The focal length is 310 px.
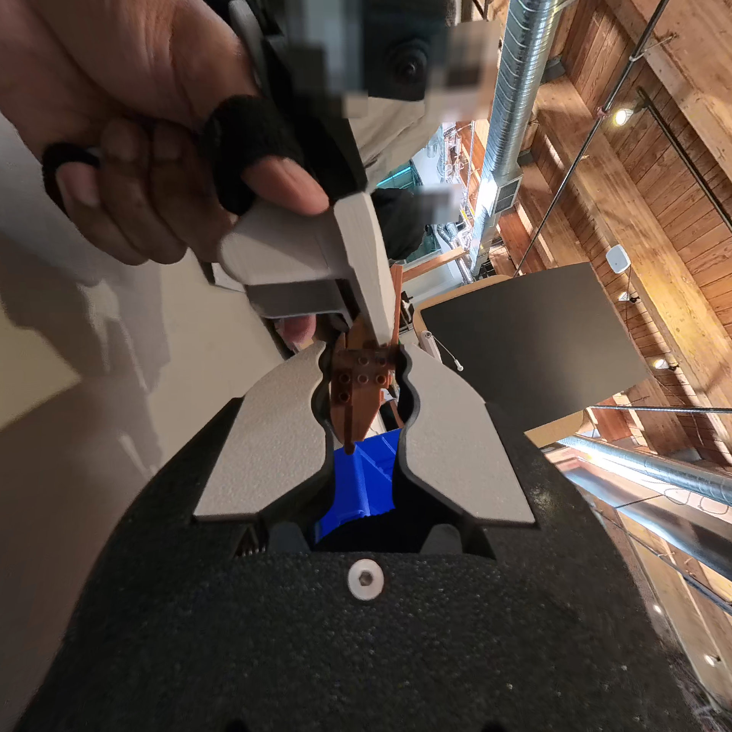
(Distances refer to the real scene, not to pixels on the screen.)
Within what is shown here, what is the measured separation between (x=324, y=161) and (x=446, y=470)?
10.7 cm

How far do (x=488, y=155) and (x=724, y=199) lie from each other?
239.1 cm

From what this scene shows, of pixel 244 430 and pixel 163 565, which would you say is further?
pixel 244 430

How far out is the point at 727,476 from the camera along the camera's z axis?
2.410m

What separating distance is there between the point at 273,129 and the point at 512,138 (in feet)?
14.305

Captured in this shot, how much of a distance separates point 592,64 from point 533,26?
1.093m

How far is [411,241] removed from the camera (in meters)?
1.444

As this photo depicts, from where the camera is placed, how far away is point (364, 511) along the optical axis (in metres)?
0.254

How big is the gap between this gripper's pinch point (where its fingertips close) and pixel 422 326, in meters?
0.481

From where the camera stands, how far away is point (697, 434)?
349.7 cm

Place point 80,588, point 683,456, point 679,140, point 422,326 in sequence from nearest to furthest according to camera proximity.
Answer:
point 80,588 < point 422,326 < point 679,140 < point 683,456

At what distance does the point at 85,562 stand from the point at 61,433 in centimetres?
5.1

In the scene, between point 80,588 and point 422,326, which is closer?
point 80,588

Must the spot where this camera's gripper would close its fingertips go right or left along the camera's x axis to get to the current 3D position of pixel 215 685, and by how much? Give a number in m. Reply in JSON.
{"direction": "left", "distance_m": 0.019}

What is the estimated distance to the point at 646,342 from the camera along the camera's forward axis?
372.4cm

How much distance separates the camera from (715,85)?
1.846 meters

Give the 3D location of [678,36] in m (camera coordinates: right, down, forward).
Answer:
(1.956, -2.063, 1.923)

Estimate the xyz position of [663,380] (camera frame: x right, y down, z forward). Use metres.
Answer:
(3.560, 0.171, 3.674)

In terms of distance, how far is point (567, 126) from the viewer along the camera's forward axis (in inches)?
126.47

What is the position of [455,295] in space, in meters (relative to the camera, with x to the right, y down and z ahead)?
(0.179, -0.142, 0.617)

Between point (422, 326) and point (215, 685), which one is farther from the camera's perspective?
point (422, 326)

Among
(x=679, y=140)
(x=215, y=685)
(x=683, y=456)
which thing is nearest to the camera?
(x=215, y=685)

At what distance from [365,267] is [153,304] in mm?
158

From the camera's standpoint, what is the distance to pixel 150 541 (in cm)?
5.8

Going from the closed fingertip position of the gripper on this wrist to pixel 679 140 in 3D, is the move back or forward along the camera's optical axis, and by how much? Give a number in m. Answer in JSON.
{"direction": "forward", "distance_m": 2.306}

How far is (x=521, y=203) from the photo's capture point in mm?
4541

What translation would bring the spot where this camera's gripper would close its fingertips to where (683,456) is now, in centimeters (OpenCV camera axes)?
(379.6, 109.0, 352.4)
